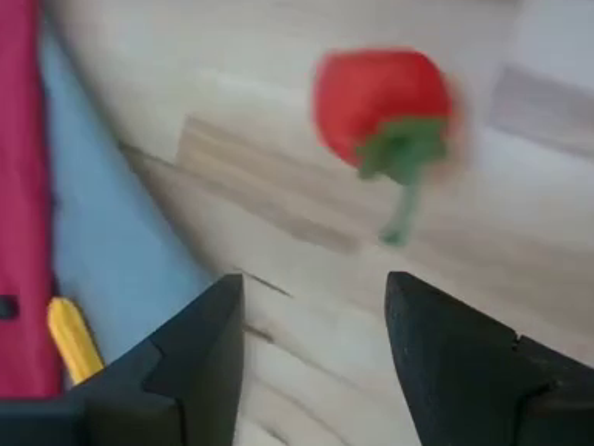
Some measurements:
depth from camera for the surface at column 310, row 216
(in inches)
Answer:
Approx. 7.3 in.
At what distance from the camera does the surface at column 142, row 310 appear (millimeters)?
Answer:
Approx. 221 mm.
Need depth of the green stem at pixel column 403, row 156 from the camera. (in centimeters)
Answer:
Approx. 14.1 cm.
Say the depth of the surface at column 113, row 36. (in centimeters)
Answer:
Approx. 22.9 cm.
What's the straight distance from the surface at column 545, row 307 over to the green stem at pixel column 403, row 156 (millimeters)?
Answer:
Approx. 60 mm.
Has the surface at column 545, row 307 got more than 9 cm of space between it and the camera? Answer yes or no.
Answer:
Yes.
